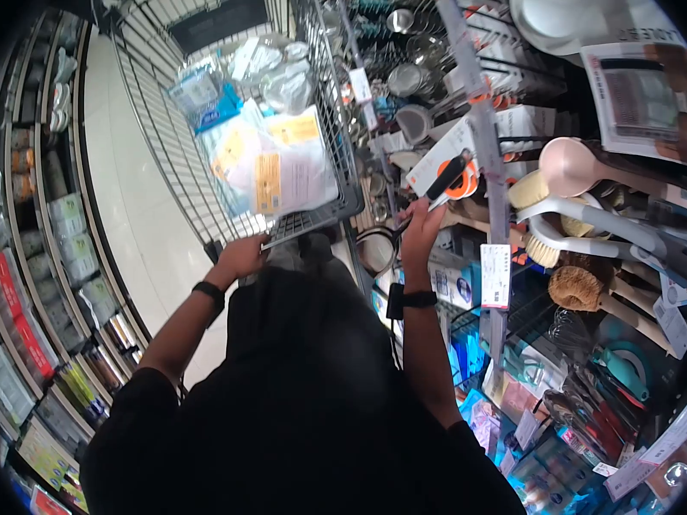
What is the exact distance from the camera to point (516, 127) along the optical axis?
0.31 metres

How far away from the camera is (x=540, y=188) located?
22.7 centimetres

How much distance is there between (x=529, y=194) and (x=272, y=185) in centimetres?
62.6

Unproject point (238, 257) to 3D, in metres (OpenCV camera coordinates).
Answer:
(-0.206, 0.000, 0.487)

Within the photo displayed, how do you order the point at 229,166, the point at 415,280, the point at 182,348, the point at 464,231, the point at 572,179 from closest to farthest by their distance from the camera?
1. the point at 572,179
2. the point at 182,348
3. the point at 415,280
4. the point at 229,166
5. the point at 464,231

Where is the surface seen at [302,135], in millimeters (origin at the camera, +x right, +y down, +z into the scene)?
(-119, -354, 703)

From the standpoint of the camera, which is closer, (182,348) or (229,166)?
(182,348)

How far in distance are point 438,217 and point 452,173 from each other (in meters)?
0.09

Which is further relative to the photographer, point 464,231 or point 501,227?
point 464,231

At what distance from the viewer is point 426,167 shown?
40.3cm

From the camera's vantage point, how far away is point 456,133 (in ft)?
1.09

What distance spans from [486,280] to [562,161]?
0.20 m

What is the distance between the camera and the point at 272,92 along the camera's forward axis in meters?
0.58

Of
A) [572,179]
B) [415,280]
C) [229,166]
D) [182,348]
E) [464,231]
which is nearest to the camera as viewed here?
[572,179]

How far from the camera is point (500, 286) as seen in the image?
0.31 meters

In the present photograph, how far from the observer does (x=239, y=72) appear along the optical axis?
528 mm

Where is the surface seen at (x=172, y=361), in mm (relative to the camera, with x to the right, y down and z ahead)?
(-261, 155, 315)

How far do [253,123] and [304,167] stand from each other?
0.664 ft

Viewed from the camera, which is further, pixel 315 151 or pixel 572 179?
pixel 315 151

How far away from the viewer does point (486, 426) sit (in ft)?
1.80

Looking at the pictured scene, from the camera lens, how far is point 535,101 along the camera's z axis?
36.8cm

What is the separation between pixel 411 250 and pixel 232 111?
25.06 inches

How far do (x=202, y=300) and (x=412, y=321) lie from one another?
1.196 ft
